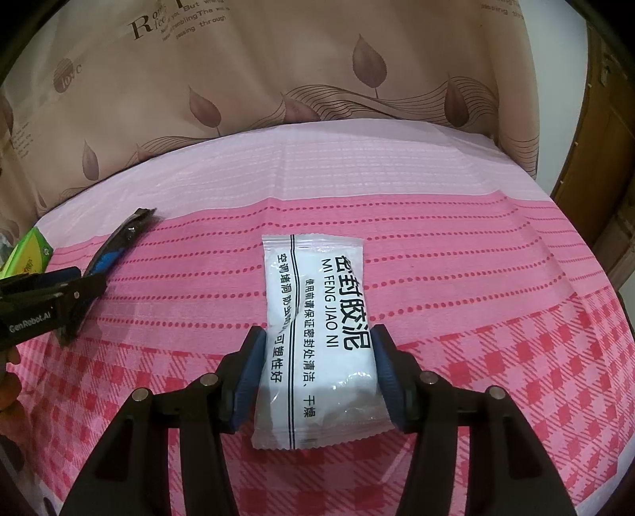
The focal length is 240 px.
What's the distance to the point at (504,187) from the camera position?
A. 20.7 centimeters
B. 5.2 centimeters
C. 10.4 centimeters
A
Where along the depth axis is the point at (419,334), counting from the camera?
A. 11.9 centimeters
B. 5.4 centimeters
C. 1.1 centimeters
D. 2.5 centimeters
A
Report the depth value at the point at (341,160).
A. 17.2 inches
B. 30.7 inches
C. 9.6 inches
C
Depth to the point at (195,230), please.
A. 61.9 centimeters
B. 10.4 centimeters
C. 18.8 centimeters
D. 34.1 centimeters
C
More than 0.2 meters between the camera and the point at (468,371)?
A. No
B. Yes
A
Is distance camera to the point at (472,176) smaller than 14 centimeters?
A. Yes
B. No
B
